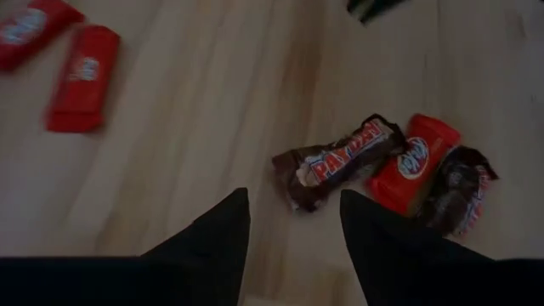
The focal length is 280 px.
Operator: What two moves in the plane at right angles to the fingers would put the TCP in line with the red-wrapped candy bar near (36, 24)?
Options: 18.7cm left, then 7.8cm down | 18.7cm left, then 7.8cm up | 18.7cm right, then 7.8cm up | 18.7cm right, then 7.8cm down
Robot: 18.7cm left, then 7.8cm up
Operator: How far does the dark brown PayDay bar near (314, 168) sit to either side of the jaws?
Robot: 1.7cm right
Operator: How far should I advance the hand so its fingertips are level with the dark brown PayDay bar near (314, 168)?
Options: 7.2cm | 13.1cm
Robot: 7.2cm
Operator: Please estimate how far the red-wrapped candy bar near (36, 24) lies ahead of the gripper tips along its pointing axis.
Options: 17.9cm | 12.7cm
Robot: 12.7cm
